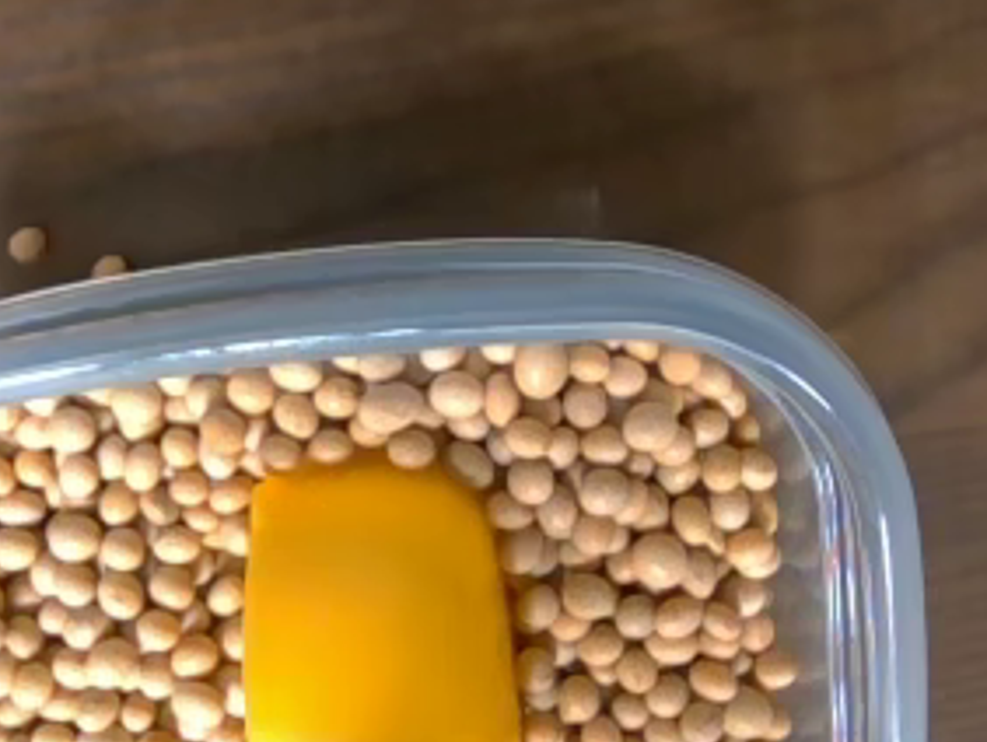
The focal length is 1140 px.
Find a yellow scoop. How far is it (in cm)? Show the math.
Location: (383, 698)
Edges: (250, 725), (516, 722)
Size in the image = √((516 − 250)² + (725 − 722)²) = 266 px
True size ≈ 3.7 cm
Depth = focal length × true size ÷ size in the image = 1140 × 3.7 ÷ 266 = 15.9 cm
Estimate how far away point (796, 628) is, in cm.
16.9
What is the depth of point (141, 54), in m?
0.198
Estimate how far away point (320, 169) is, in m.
0.203
